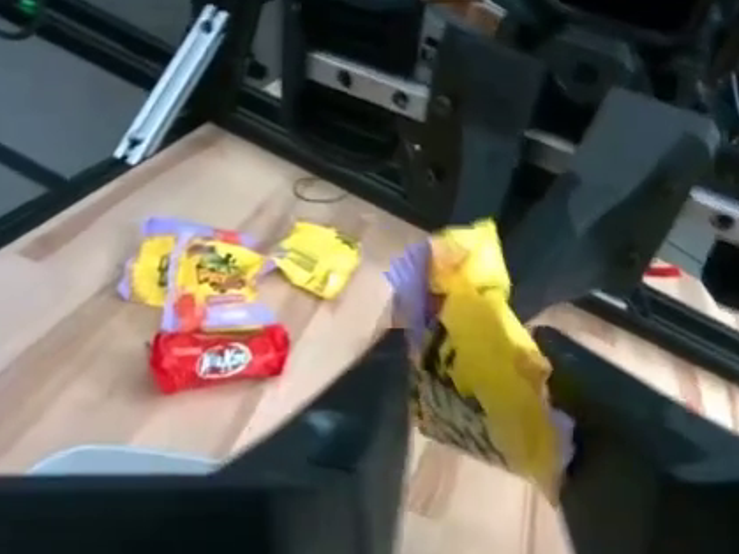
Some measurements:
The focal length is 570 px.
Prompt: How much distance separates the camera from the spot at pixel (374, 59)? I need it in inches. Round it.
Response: 7 in

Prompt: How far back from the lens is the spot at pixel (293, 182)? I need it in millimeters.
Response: 537 mm

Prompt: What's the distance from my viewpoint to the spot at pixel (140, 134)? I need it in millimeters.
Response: 483 mm

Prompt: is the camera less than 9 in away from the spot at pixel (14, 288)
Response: no

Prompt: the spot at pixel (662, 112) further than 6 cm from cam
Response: yes

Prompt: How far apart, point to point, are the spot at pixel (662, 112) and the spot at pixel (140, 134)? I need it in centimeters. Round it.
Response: 44 cm

